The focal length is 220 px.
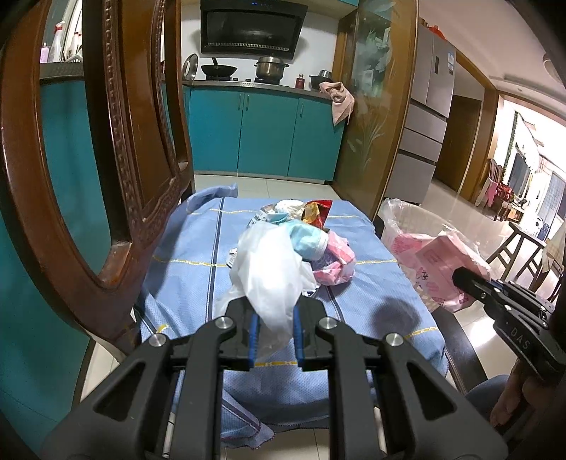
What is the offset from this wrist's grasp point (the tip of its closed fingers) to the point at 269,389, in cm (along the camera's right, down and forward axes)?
(-0.5, 12.5, 4.2)

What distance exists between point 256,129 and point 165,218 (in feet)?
4.933

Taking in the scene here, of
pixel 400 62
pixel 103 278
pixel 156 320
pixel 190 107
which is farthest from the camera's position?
pixel 190 107

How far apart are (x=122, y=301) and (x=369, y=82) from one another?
1788 mm

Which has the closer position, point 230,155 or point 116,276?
point 116,276

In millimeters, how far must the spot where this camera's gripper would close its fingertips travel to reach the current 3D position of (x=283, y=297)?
42

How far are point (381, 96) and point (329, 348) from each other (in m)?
1.550

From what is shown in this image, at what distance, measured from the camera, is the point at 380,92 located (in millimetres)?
1114

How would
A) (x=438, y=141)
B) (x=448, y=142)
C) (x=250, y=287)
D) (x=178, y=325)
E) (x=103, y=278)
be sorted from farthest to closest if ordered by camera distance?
(x=448, y=142)
(x=438, y=141)
(x=178, y=325)
(x=103, y=278)
(x=250, y=287)

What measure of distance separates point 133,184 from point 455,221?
2.755 metres

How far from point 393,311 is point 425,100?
6.626 feet

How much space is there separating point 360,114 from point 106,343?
1800 millimetres

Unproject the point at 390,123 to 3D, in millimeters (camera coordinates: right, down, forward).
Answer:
(684, -616, 1044)

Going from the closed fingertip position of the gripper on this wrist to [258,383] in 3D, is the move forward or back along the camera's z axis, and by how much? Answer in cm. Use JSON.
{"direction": "forward", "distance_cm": 4.5}

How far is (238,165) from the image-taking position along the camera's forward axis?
5.692 feet

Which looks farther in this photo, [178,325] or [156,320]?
[178,325]

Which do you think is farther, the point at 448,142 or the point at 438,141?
the point at 448,142

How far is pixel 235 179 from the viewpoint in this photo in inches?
68.02

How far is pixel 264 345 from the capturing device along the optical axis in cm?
9.3

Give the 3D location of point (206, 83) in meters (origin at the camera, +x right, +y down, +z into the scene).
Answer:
(-0.516, -1.091, 1.317)

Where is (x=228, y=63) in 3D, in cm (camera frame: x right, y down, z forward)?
(-43.2, -154.0, 157.4)

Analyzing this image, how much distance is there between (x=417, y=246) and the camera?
16.2 centimetres

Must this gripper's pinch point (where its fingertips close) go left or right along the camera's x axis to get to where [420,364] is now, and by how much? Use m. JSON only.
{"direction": "right", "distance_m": 0.044}

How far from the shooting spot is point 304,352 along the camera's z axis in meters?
0.063

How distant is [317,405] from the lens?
18.0 cm

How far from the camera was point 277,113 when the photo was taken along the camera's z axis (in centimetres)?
152.0

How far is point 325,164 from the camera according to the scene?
70.82 inches
